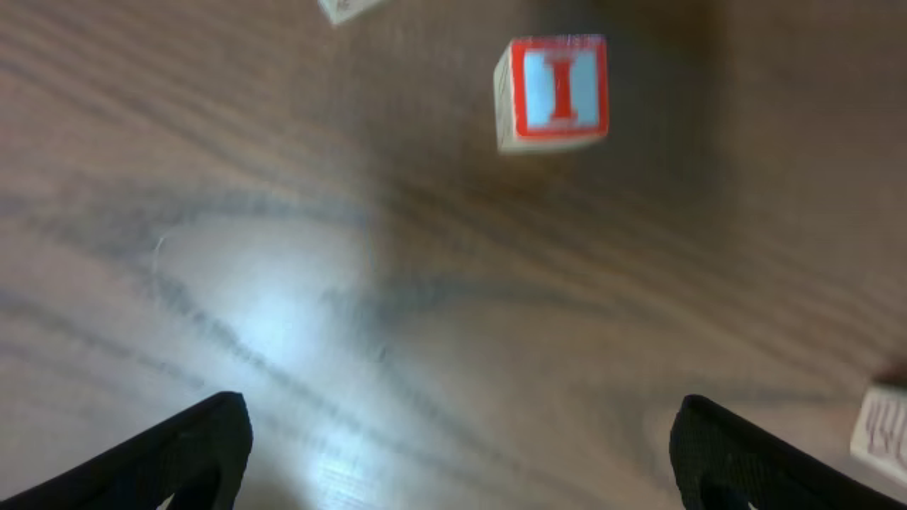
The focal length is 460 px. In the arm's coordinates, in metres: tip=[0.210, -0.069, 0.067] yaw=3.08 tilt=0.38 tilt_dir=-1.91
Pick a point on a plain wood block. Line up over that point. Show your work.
Plain wood block: pixel (880, 431)
Going straight down, the gripper lands at: (431, 324)
Gap right in the image ~ 0.180 m
Gap up in the image ~ -0.043 m
Image right, in the arm's axes = (cos(yaw), sin(yaw)) = (cos(3.08), sin(3.08)) = (-0.998, 0.062)
Image up, in the arm's axes = (-sin(yaw), cos(yaw)) = (-0.062, -0.998)
Move = gap right * image right + gap up * image up = 0.180 * (-0.998, 0.062) + (-0.043) * (-0.062, -0.998) = (-0.177, 0.054) m
Goal = tip + move = (0.210, -0.069) + (-0.177, 0.054) = (0.033, -0.015) m
Length of the move = sqrt((-0.177)**2 + 0.054**2) = 0.185 m
Lined up before the move (within 0.02 m)? 0.185 >= 0.02, so no
